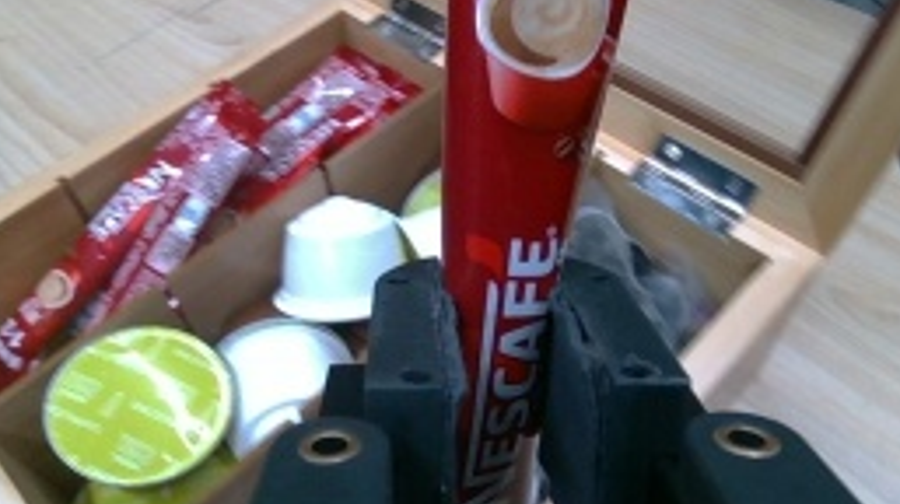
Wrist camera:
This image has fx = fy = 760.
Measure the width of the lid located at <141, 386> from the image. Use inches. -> ~2.0 inches
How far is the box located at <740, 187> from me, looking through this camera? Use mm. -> ~249 millimeters
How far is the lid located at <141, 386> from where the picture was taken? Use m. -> ~0.229 meters
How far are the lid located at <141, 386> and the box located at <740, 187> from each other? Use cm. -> ~19.9 centimeters
